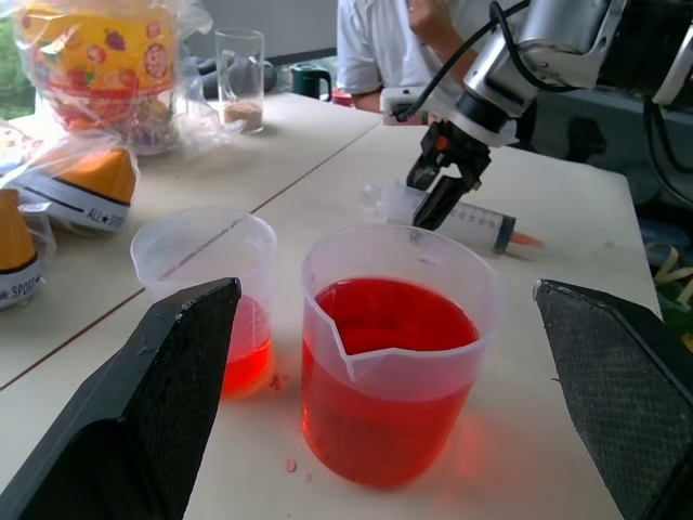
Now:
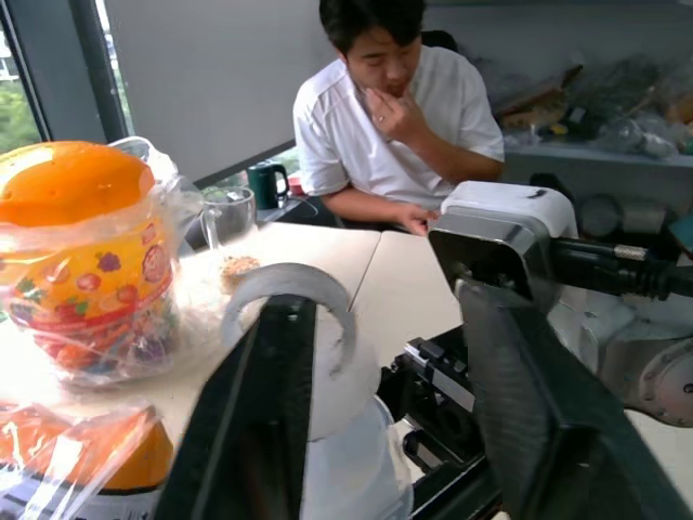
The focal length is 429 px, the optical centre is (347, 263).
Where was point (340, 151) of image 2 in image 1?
[376, 49]
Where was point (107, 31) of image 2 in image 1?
out of view
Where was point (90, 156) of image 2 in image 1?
out of view
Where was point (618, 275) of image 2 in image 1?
moved
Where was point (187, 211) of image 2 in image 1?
[195, 26]
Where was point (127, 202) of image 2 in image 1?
out of view
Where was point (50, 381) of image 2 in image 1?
hidden
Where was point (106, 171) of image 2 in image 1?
out of view
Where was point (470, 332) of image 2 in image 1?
on the gripper
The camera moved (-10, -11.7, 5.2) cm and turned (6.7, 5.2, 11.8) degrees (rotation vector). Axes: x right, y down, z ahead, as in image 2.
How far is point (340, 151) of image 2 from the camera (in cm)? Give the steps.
In image 1: (376, 49)
Lens distortion: small
Corrected for the turn = (376, 49) rotated by (-6.7, -5.2, -11.8) degrees = (299, 110)
Shift in x = 299 - 340 = -41 px
Pixels from centre = 299 - 347 = -48 px
Depth = (focal length * move right - pixels from centre * move ahead) / shift = (429 * (-10) - (-48) * 5.2) / (-41) = (-4290 - (-249.6)) / (-41) = -4040.4 / (-41) = 98.5 cm
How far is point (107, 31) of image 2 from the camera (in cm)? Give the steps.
In image 1: out of view, so can't triangulate
Depth by eye ≈ 93.9 cm
